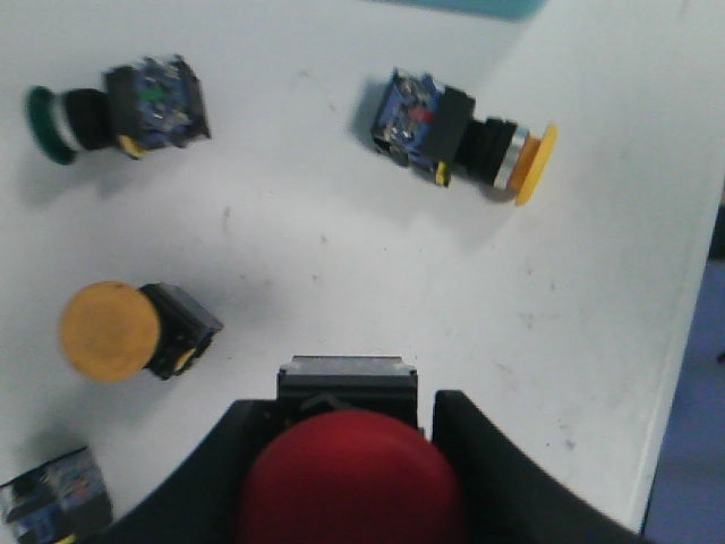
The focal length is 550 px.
Where along the depth axis is the red button at pixel (348, 489), counting from the camera? Use a full sentence.
The red button at pixel (348, 489) appears at a camera distance of 79 mm.
Less than 500 mm between the lens and the yellow button at pixel (125, 330)? Yes or no?
Yes.
Locate a green button with one point.
(112, 108)
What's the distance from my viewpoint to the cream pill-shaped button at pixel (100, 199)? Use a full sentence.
The camera can't see the cream pill-shaped button from here.
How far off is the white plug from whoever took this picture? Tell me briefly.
There isn't a white plug in this view.
